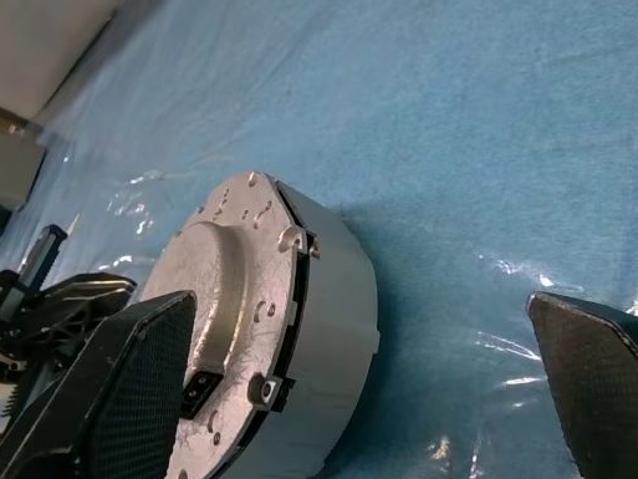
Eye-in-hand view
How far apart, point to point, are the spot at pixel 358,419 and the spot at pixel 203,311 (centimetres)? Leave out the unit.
5.3
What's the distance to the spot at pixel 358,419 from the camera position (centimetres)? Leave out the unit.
13.5
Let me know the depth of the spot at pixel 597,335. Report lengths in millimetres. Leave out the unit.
77
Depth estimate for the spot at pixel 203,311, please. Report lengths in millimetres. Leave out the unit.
124
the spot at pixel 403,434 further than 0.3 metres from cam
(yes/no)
No
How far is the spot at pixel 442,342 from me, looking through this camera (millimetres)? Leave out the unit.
125
